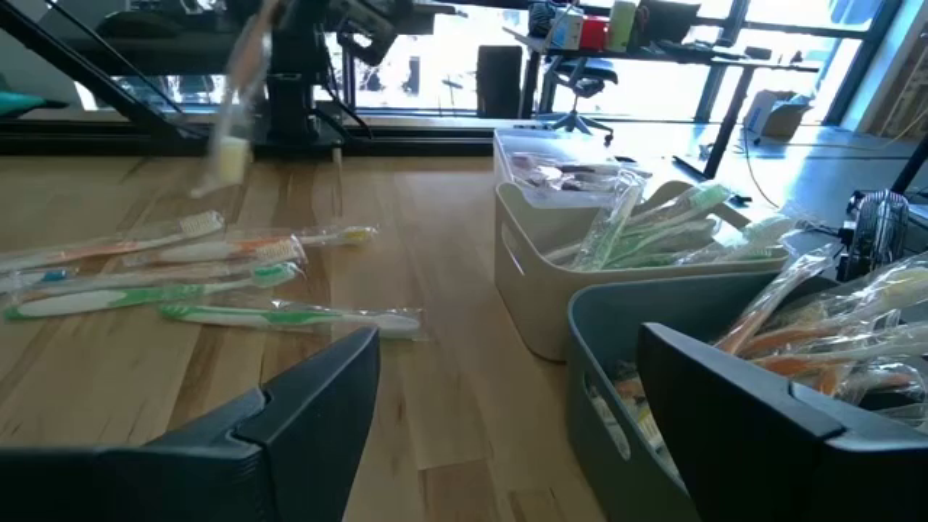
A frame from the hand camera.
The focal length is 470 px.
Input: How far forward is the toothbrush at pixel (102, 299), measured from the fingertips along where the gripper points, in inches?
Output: about 8.1 inches
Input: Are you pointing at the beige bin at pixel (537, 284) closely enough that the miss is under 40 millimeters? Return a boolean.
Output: false
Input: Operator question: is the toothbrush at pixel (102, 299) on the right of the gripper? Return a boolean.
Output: false
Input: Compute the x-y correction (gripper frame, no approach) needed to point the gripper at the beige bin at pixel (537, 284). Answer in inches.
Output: right by 1.2 inches, then down by 2.5 inches
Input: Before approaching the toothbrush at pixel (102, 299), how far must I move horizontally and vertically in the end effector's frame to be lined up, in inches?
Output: left by 10.9 inches, then down by 3.4 inches
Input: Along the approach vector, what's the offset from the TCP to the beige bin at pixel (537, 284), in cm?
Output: about 18.2 centimeters
